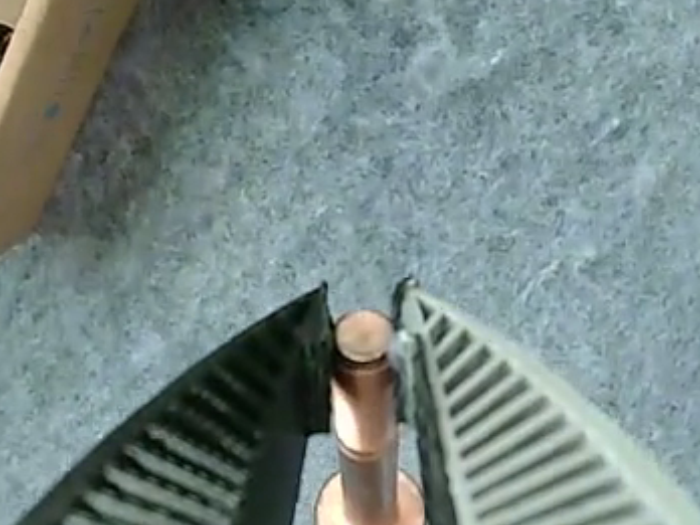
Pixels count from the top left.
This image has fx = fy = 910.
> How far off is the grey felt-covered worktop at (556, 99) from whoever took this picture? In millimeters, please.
227 millimeters
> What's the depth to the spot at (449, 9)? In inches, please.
8.8 inches
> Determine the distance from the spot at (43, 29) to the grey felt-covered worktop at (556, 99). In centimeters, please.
12.3 centimeters
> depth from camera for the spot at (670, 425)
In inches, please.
9.8 inches
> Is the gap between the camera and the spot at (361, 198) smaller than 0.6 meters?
Yes
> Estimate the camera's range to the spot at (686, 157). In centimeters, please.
22.6 centimeters
